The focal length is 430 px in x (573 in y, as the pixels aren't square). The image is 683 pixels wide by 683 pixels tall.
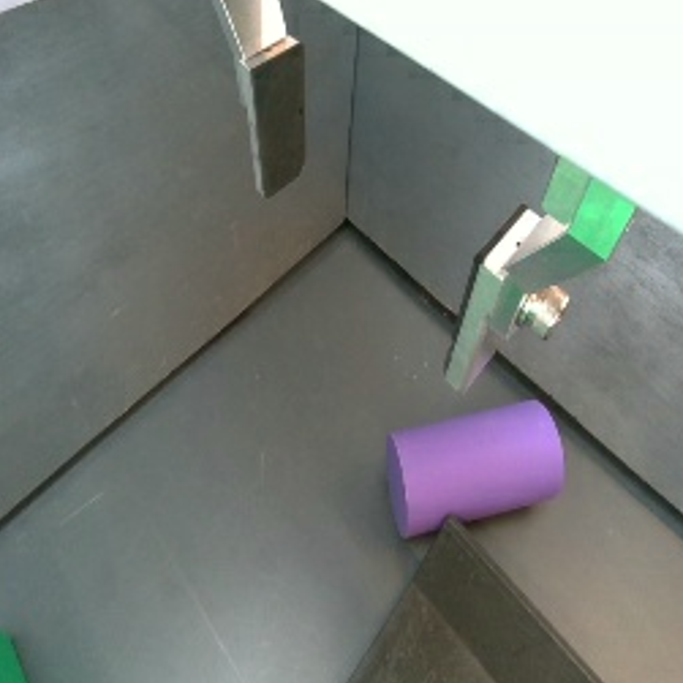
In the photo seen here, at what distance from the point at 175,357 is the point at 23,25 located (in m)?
0.190

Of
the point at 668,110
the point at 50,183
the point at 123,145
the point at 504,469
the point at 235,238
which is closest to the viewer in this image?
the point at 668,110

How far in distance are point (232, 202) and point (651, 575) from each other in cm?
35.7

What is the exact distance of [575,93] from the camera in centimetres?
6.3

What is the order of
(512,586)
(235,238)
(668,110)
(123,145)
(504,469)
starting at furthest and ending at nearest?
(235,238), (123,145), (504,469), (512,586), (668,110)

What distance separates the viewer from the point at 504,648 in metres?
0.234

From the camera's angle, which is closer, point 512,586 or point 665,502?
point 512,586

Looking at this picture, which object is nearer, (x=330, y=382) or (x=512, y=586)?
(x=512, y=586)

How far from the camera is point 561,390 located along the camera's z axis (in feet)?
1.034

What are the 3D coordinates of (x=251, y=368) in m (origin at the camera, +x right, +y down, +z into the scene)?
(-0.072, 0.016, 0.341)

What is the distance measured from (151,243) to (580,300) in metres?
0.320

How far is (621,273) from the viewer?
299 millimetres

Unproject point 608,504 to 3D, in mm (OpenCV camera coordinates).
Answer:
(183, 84, 293)

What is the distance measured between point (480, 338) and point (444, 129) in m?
0.277

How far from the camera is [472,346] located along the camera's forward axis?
0.127 metres

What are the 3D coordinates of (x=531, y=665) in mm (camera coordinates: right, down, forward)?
(102, 130, 227)

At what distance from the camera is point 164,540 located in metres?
0.277

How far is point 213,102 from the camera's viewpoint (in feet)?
1.107

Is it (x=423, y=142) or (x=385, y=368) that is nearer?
(x=385, y=368)

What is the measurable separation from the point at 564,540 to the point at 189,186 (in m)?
0.330

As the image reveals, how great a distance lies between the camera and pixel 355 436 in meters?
0.314

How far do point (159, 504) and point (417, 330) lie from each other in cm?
22.2

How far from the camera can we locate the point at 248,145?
35.4 cm
